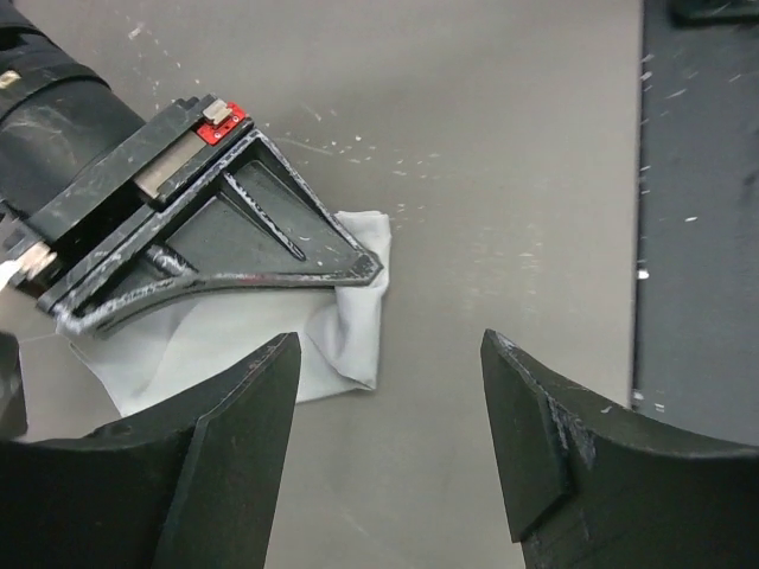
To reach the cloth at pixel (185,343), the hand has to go left.
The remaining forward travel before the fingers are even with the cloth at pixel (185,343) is 2.0 inches.
